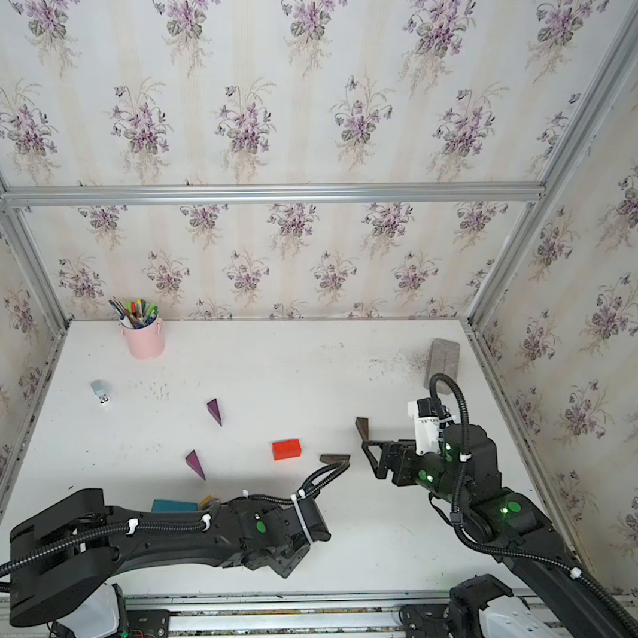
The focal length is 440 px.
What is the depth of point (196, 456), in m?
0.94
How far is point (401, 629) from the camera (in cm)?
75.7
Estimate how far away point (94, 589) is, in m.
0.43
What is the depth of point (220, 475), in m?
0.93
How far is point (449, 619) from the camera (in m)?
0.74
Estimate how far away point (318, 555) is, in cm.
83.6
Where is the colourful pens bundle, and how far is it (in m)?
(139, 313), 1.082 m
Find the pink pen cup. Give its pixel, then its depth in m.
(144, 342), 1.082 m
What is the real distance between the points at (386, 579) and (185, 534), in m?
0.49
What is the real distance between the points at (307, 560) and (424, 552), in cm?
22.2
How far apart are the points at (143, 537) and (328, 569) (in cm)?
47.3
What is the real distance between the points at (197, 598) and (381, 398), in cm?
62.1
